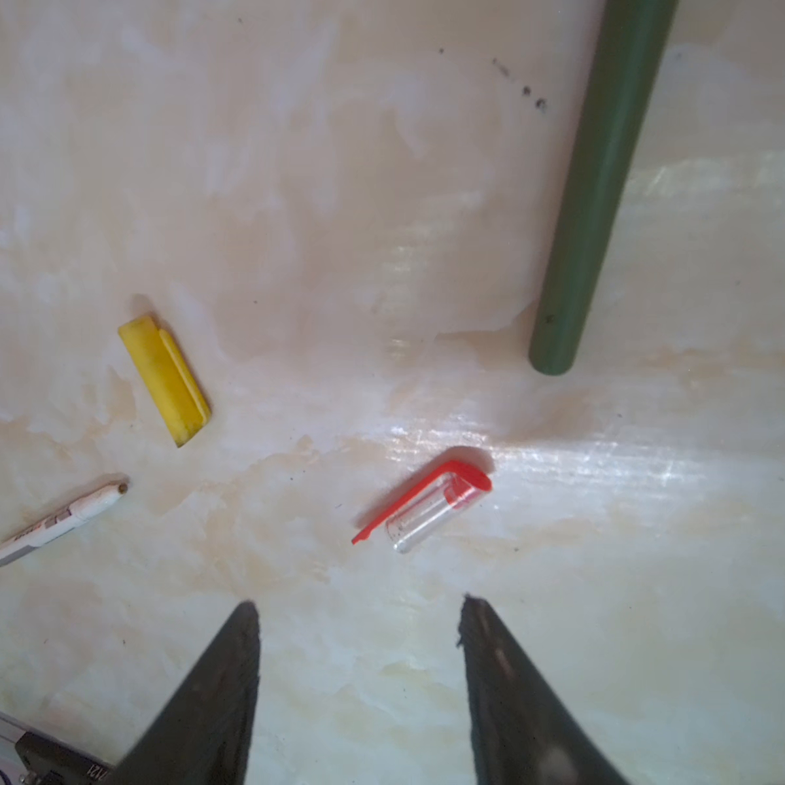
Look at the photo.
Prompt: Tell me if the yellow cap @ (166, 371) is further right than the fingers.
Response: no

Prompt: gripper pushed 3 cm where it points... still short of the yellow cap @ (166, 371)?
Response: yes

